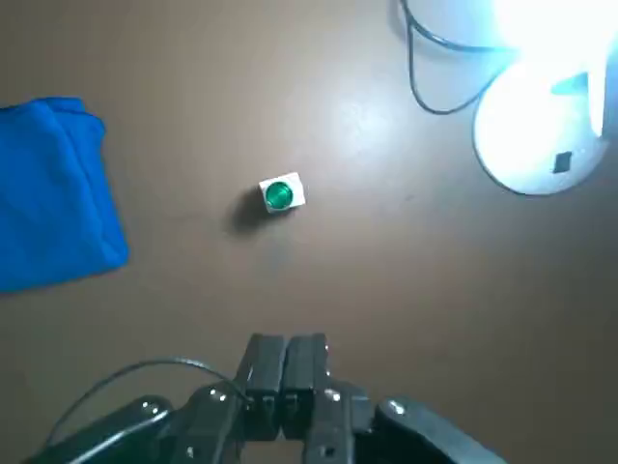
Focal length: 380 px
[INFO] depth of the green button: 12.6 inches.
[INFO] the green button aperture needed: 0.9 inches.
